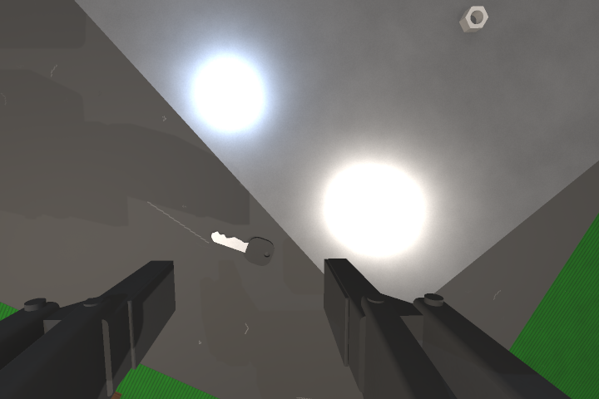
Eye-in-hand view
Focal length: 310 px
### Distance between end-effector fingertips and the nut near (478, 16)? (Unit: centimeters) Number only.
22.0

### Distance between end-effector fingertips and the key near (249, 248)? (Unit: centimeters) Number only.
9.2

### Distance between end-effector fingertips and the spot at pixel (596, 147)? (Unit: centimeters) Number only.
25.9

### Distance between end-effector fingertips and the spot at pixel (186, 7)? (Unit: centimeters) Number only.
17.9

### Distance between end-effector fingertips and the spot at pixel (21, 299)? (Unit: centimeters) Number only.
20.2

